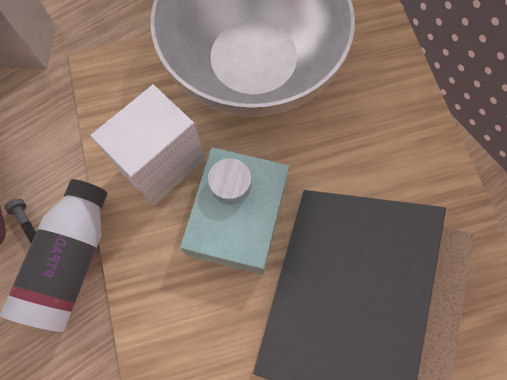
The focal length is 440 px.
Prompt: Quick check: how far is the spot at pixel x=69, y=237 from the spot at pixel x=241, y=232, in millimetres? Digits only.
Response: 126

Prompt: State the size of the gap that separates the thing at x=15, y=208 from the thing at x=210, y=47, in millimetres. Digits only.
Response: 161

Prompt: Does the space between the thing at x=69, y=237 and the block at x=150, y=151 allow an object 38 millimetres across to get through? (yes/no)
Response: No.

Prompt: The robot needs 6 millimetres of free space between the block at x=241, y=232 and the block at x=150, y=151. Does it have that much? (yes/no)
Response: Yes.

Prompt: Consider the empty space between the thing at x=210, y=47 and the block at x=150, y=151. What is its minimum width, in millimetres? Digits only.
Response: 19

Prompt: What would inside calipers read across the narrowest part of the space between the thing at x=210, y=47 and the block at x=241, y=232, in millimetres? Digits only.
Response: 30

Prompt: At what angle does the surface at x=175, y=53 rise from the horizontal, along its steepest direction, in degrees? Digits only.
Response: 48

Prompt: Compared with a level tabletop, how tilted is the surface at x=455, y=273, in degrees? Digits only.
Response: 0

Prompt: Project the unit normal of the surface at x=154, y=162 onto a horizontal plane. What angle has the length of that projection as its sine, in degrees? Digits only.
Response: 89

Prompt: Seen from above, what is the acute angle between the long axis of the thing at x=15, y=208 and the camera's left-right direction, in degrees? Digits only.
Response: 55

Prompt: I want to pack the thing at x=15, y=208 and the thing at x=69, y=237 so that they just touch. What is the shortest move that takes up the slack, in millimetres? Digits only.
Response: 9

